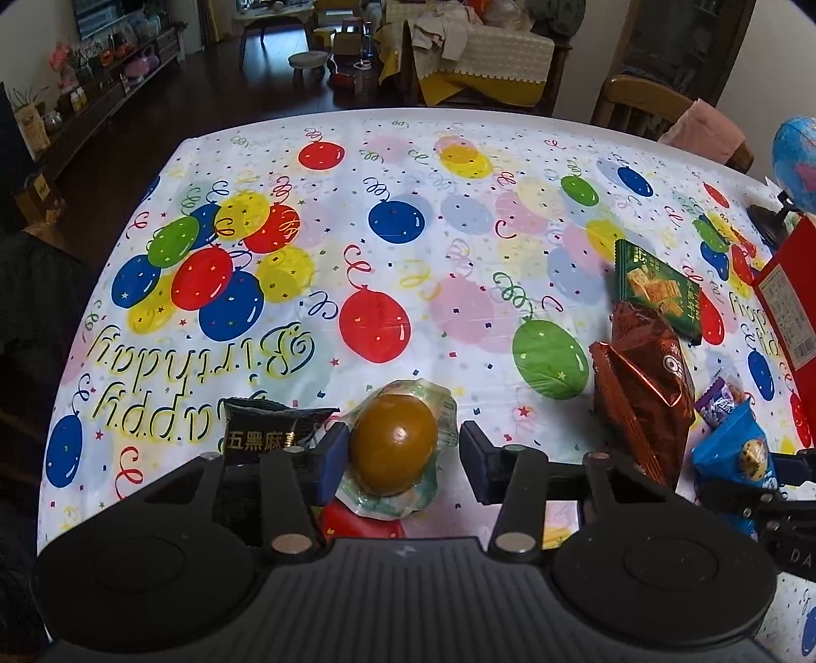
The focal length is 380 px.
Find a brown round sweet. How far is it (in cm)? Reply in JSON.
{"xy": [392, 445], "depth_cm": 14.0}
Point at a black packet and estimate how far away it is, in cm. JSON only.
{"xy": [259, 427], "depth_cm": 15.2}
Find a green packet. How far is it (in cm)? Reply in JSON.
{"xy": [647, 281], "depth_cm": 22.1}
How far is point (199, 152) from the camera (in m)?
0.308
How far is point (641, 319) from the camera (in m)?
0.188
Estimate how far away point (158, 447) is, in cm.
16.4
